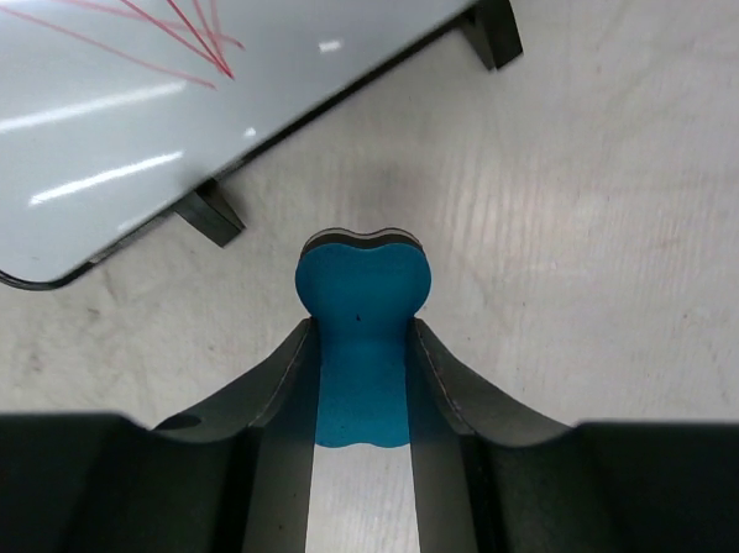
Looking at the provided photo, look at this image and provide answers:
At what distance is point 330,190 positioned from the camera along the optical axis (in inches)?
9.46

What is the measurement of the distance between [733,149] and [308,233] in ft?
0.68

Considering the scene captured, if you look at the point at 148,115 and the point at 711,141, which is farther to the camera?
the point at 711,141

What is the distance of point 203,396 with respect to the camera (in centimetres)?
26.6

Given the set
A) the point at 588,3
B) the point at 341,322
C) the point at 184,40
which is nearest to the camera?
the point at 341,322

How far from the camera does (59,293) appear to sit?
0.26m

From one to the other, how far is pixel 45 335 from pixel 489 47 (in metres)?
0.27

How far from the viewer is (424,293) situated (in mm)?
145

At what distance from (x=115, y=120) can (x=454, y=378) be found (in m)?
0.17

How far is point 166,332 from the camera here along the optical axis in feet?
0.85

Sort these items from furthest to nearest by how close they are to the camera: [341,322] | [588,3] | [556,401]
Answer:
[556,401], [588,3], [341,322]

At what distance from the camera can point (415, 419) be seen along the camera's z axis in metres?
0.11

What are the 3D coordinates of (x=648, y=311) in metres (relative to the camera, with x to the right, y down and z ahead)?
(0.140, 0.018, 0.242)

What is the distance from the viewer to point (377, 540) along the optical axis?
27.6 cm

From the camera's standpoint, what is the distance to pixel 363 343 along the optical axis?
149 mm

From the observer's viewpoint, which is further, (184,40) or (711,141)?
(711,141)

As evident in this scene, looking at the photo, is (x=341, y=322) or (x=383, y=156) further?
(x=383, y=156)

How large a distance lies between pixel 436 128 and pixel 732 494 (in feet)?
0.72

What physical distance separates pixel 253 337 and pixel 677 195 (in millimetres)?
224

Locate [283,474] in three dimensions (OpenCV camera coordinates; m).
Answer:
(-0.014, 0.031, 0.075)

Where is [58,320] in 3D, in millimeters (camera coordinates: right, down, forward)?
(-172, 24, 264)

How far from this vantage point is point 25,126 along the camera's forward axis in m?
0.18

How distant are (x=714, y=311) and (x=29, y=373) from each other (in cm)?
37.1
